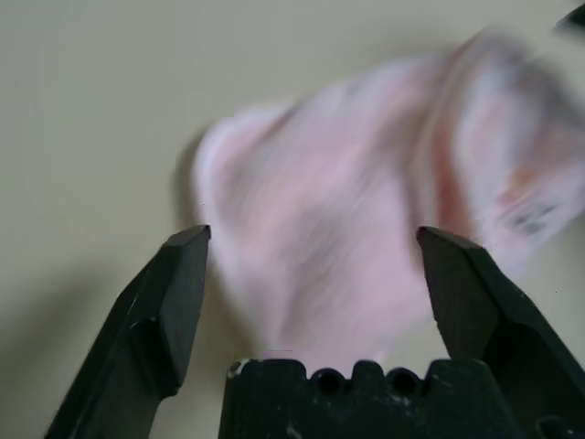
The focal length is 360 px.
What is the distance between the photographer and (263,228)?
188 mm

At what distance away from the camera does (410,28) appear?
0.27m

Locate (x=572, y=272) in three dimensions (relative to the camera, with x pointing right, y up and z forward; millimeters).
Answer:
(174, -32, 222)

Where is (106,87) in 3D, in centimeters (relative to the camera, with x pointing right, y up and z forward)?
(-10.2, 7.3, 19.6)

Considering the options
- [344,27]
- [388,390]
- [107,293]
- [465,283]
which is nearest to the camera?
[388,390]

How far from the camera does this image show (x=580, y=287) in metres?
0.22

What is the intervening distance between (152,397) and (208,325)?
88mm

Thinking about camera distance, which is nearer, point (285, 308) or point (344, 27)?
point (285, 308)

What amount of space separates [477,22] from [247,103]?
209 mm

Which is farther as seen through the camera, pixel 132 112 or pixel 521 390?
pixel 132 112

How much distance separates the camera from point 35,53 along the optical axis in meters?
0.19

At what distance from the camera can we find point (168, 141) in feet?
0.63

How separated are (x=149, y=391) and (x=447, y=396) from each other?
61 millimetres

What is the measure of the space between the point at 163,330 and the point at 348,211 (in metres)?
0.14

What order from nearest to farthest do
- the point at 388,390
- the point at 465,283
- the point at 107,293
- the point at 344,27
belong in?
the point at 388,390 → the point at 465,283 → the point at 107,293 → the point at 344,27

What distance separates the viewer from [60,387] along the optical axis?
0.15m

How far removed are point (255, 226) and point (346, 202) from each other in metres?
0.05

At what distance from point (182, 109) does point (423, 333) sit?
17.8cm

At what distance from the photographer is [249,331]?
0.17m

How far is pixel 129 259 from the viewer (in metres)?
0.17

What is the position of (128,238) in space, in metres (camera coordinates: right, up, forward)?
(-0.078, -0.008, 0.172)

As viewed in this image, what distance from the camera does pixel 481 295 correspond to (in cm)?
8.7

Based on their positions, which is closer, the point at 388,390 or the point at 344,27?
the point at 388,390
